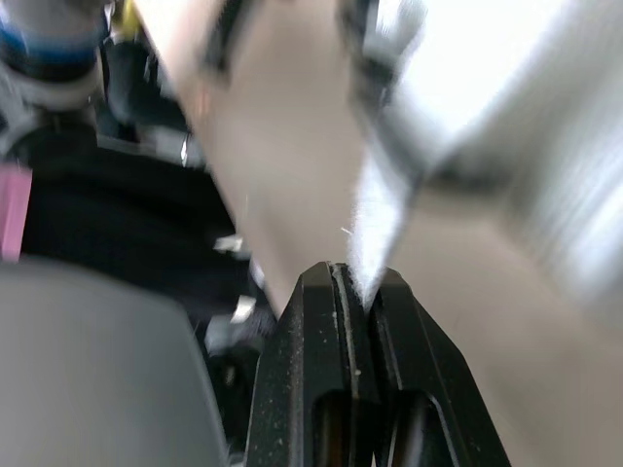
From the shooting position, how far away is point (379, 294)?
0.070m

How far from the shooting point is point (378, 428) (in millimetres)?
60

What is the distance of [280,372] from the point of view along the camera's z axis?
0.060m

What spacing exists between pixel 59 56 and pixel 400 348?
0.259 metres

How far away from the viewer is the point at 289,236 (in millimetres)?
194

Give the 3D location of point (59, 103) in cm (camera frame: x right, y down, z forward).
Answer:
(-16.8, -8.8, 25.0)

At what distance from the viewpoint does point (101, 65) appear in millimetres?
255

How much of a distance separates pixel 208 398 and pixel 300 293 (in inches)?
7.31

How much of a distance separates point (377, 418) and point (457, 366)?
0.016m

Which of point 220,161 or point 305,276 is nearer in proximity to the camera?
point 305,276

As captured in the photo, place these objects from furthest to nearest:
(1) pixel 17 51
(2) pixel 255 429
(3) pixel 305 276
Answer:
(1) pixel 17 51 → (3) pixel 305 276 → (2) pixel 255 429

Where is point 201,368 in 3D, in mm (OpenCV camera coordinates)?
(-69, 82, 236)

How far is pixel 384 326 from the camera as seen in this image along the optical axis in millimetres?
65

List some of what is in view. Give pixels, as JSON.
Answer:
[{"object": "white strap", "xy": [380, 224]}]

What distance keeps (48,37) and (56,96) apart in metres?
0.045

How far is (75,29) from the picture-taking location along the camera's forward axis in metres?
0.210

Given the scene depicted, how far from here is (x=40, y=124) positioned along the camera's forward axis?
0.853ft

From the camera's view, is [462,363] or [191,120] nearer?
[462,363]
